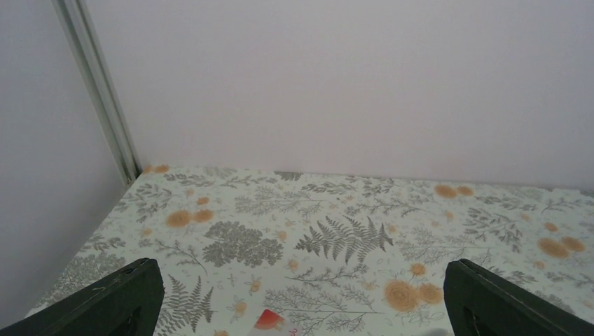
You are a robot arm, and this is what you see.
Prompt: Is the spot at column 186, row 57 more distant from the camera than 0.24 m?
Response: Yes.

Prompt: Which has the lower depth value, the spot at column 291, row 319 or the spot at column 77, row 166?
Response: The spot at column 291, row 319.

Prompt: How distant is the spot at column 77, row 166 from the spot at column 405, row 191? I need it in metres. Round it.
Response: 0.57 m.

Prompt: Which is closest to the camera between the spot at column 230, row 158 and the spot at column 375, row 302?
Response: The spot at column 375, row 302.

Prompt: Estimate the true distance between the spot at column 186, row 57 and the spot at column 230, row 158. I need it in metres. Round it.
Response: 0.21 m.

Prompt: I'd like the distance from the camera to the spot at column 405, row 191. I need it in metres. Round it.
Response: 0.59 m.

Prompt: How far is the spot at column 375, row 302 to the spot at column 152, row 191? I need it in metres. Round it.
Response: 0.43 m.

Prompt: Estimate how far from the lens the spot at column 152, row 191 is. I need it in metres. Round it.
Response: 0.56 m.

